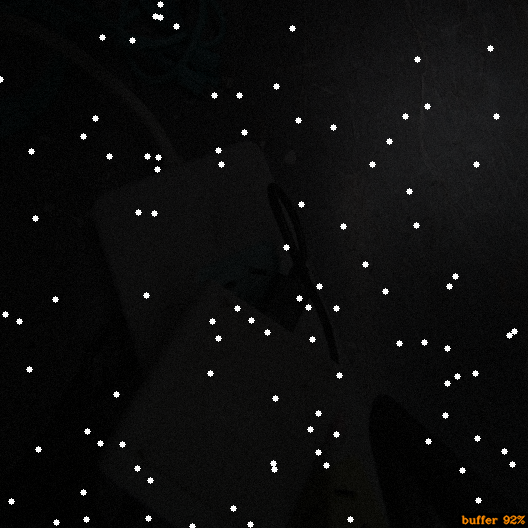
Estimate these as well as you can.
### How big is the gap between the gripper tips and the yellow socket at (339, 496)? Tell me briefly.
Around 5.3 centimeters, I'd say.

